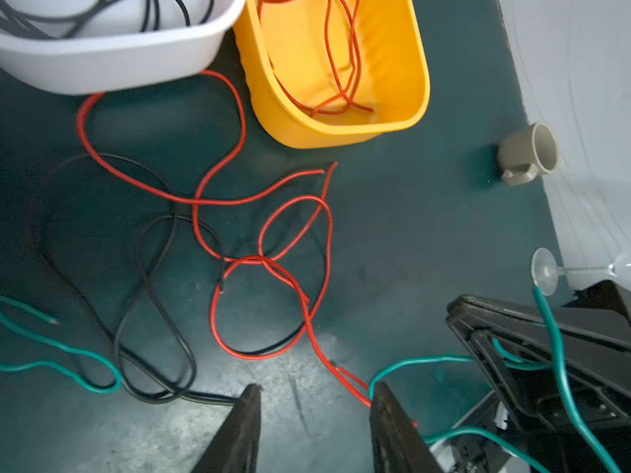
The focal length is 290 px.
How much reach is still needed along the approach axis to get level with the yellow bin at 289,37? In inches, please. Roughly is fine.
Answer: I'd say 10 in.
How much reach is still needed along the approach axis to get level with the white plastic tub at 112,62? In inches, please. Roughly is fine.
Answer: I'd say 5 in.
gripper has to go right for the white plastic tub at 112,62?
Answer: Nope
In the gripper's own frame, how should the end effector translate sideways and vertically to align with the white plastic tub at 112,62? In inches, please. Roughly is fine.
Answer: It's 4 in to the left and 4 in up in the gripper's frame.
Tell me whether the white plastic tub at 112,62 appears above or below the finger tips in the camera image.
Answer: In the camera image, the white plastic tub at 112,62 is above the finger tips.
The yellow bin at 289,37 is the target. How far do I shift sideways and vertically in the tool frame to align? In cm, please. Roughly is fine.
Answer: The sideways and vertical offset from the gripper's axis to the yellow bin at 289,37 is 2 cm to the left and 13 cm up.
